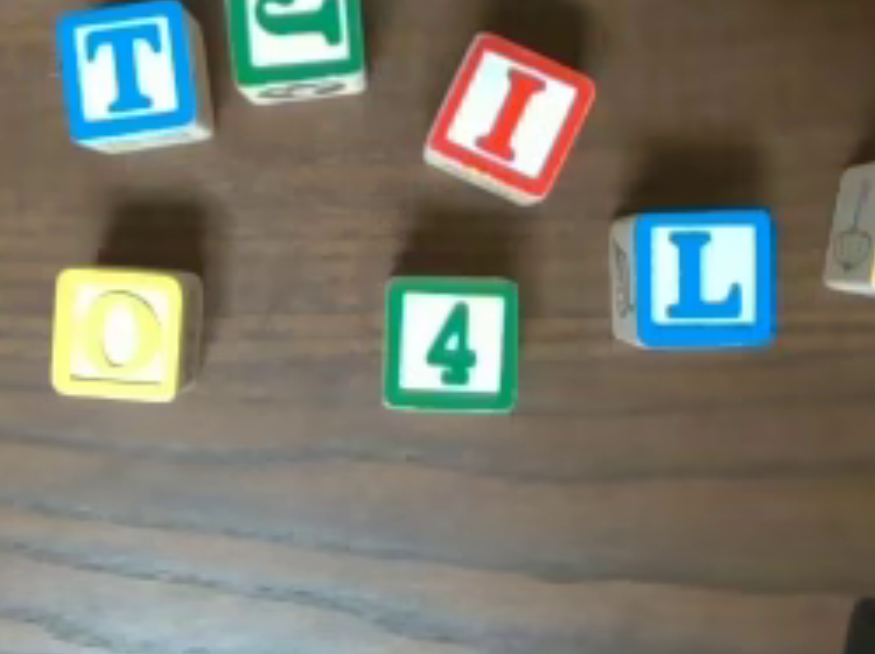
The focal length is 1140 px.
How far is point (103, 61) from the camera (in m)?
0.267
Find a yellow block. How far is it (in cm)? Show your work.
Location: (120, 306)
Edge pixels: (53, 328), (186, 340)
Apparent size = √((186 - 53)² + (340 - 328)²) = 134 px
Actual size ≈ 3.2 cm
Distance = focal length × actual size / apparent size = 1140 × 3.2 / 134 = 27.2 cm
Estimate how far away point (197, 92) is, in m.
0.271
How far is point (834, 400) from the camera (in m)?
0.284
